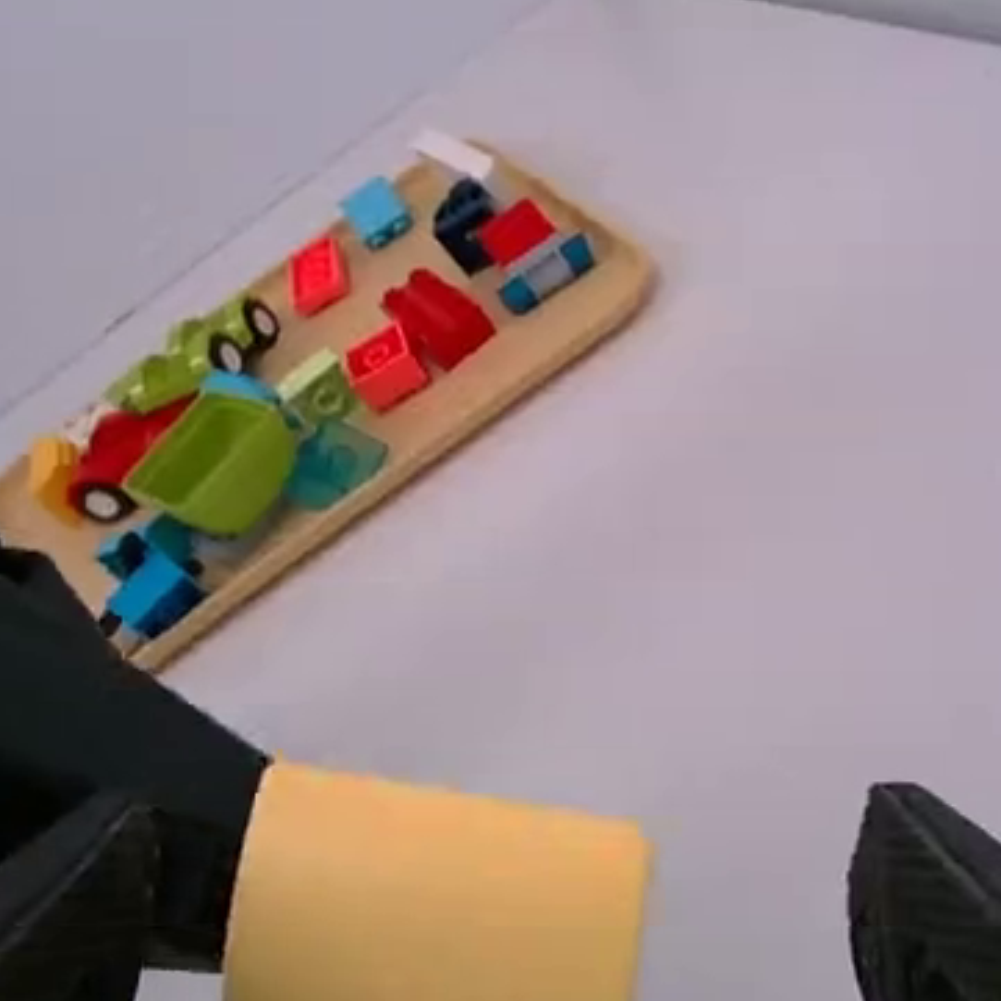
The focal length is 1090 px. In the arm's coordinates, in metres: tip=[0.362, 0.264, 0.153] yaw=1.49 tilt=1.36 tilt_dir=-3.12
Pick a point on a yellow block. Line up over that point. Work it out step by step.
Yellow block: pixel (431, 941)
Going straight down, the gripper lands at: (510, 849)
Offset right in the picture ~ -0.001 m
Offset up in the picture ~ -0.013 m
Picture right, in the arm's axes = (cos(yaw), sin(yaw)) = (cos(1.49), sin(1.49)) = (0.081, 0.997)
Picture up, in the arm's axes = (-sin(yaw), cos(yaw)) = (-0.997, 0.081)
Move = offset right * picture right + offset up * picture up = -0.001 * (0.081, 0.997) + (-0.013) * (-0.997, 0.081) = (0.013, -0.002) m
Goal = tip + move = (0.362, 0.264) + (0.013, -0.002) = (0.375, 0.262) m
Distance to move = sqrt(0.013**2 + (-0.002)**2) = 0.013 m
Lined up to begin with (within 0.02 m)? 0.013 < 0.02, so yes
